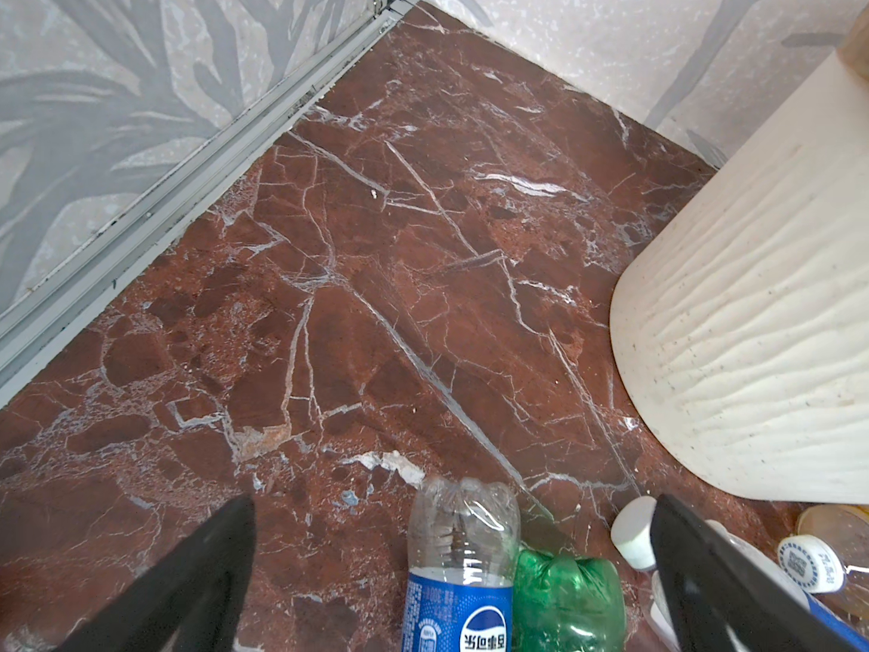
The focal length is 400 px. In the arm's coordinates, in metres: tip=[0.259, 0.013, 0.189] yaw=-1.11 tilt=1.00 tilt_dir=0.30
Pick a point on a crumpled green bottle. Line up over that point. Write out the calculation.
Crumpled green bottle: pixel (568, 599)
Going straight down, the gripper lands at: (371, 533)
Offset right in the picture ≈ 0.101 m
Offset up in the picture ≈ -0.029 m
Picture right, in the arm's axes = (cos(yaw), sin(yaw)) = (cos(-1.11), sin(-1.11)) = (0.445, -0.896)
Picture up, in the arm's axes = (-sin(yaw), cos(yaw)) = (0.896, 0.445)
Move = offset right × picture right + offset up × picture up = 0.101 × (0.445, -0.896) + (-0.029) × (0.896, 0.445) = (0.019, -0.103) m
Target = tip + move = (0.259, 0.013) + (0.019, -0.103) = (0.278, -0.090) m
Length of the move = √(0.019² + (-0.103)²) = 0.105 m
Lined up before the move (within 0.02 m)? 0.105 ≥ 0.02, so no
